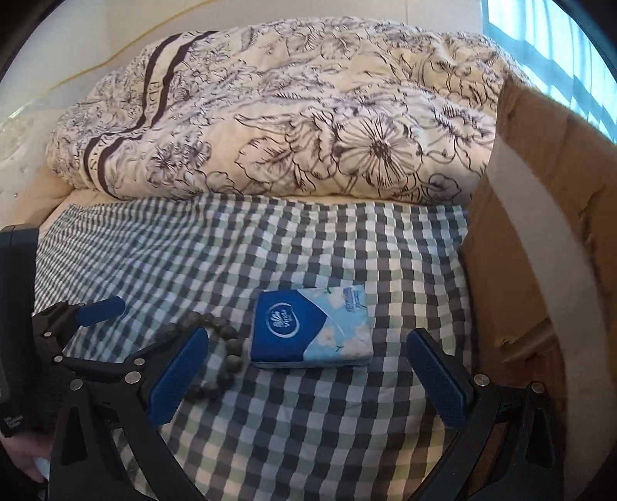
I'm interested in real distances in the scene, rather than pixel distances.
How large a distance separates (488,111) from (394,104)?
13.9 centimetres

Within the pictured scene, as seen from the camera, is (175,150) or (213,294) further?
(175,150)

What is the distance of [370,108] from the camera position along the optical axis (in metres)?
0.22

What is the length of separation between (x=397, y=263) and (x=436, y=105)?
0.691ft

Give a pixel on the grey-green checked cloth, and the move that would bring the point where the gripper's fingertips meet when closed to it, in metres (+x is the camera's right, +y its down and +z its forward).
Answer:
(309, 424), offset (-0.001, 0.059, -0.016)

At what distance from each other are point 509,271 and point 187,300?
22.9 centimetres

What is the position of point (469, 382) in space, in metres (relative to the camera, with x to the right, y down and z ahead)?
(0.059, 0.045, 0.064)

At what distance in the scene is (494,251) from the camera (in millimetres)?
109

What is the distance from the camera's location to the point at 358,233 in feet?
0.68

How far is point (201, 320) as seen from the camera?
0.17 m

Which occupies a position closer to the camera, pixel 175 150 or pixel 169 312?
pixel 169 312

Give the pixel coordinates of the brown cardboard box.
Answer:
(540, 251)

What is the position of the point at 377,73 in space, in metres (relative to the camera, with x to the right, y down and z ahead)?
(0.112, -0.300, 0.288)

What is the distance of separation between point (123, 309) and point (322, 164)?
0.25 metres

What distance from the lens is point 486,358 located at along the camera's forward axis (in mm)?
103

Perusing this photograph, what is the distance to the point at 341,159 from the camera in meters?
0.22

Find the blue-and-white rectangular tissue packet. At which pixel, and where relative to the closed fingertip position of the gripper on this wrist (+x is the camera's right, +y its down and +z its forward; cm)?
[311,332], offset (0.1, 0.6, 0.6)

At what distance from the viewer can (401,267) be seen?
17.9cm

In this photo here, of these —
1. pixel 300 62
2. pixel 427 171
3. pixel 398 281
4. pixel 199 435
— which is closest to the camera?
pixel 199 435

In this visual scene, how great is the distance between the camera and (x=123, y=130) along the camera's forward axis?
0.41m
